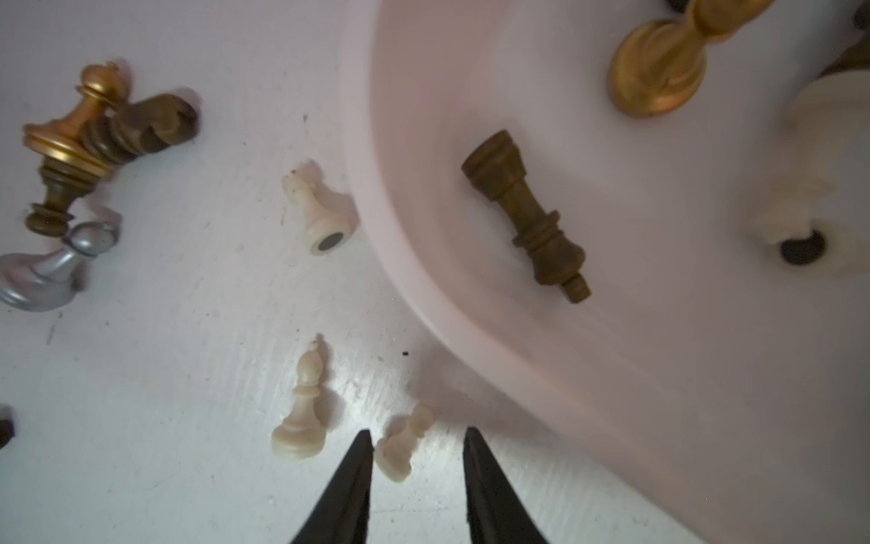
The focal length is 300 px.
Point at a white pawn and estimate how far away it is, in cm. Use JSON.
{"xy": [399, 447], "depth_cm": 12.4}
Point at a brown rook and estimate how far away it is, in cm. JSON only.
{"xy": [522, 212], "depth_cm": 9.8}
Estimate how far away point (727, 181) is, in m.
0.099
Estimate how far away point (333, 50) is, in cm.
11.6
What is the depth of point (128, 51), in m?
0.129
